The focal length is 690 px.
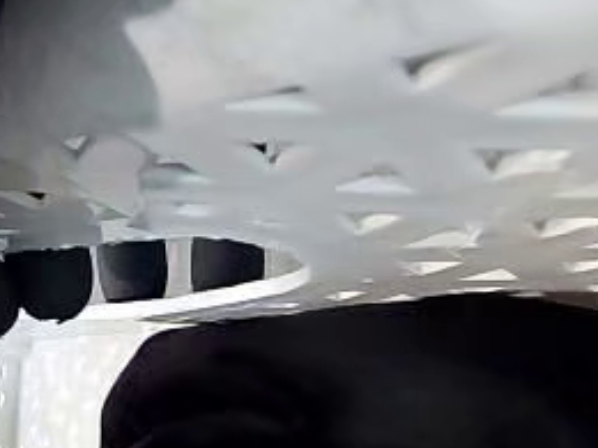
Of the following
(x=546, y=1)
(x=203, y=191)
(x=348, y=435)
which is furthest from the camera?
(x=348, y=435)

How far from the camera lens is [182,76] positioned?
68 mm

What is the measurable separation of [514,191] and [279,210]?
31 millimetres

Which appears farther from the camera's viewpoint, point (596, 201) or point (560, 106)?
point (596, 201)

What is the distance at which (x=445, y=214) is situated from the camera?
0.337 feet

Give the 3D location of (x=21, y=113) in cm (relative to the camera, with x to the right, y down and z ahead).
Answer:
(-3.1, -1.2, 7.4)

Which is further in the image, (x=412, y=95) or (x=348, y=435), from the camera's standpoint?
(x=348, y=435)

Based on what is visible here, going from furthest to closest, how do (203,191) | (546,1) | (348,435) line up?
(348,435)
(203,191)
(546,1)

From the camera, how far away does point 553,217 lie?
10.4 cm

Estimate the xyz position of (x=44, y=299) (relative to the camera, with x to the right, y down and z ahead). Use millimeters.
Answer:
(-45, 13, 121)

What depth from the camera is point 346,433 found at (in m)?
0.152

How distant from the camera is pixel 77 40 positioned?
0.063 meters

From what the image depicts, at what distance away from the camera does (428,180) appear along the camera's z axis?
9.0 centimetres

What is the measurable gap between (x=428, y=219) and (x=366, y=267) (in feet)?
0.087

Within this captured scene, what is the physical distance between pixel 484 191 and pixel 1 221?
69 mm

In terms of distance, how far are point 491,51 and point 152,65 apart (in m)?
0.031

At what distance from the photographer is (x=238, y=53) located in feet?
0.210

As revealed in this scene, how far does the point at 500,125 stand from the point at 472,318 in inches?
3.40

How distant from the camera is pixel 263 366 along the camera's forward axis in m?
0.161

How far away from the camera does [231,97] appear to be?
7.1 centimetres

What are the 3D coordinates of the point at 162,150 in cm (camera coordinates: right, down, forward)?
(-1.7, -0.9, 8.3)

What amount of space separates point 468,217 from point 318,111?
3.9 cm

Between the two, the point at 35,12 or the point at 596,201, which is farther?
the point at 596,201
